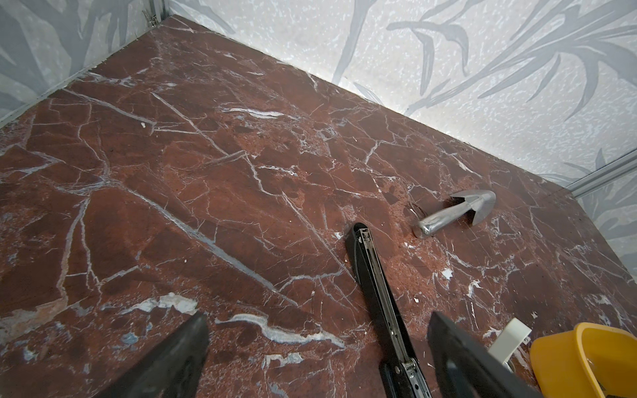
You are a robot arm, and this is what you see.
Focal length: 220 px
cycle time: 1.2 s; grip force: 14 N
Sideways, where's the black stapler at (375, 286) compared to the fingertips? 6.6 centimeters to the right
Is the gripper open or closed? It's open
find the forward offset of the black stapler at (375, 286) from the fingertips along the approach axis 11.8 centimeters
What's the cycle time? The cycle time is 1.2 s.
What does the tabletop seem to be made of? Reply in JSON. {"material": "marble or marble-look stone"}
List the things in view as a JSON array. ["black stapler", "metal scoop-like tool", "yellow container", "white object", "reddish-brown marbled surface", "leaf-patterned backdrop", "gripper fingers"]
